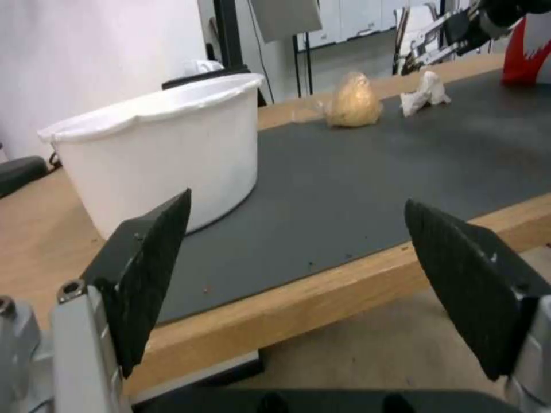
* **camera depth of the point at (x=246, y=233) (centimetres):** 26.1
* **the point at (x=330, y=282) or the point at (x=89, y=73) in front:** point at (x=330, y=282)
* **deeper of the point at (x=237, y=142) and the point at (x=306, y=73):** point at (x=306, y=73)
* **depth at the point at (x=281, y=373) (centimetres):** 109.0
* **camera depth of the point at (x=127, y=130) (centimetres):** 21.7
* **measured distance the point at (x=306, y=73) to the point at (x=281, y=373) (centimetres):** 242.8
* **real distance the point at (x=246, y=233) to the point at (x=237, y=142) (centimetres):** 6.8
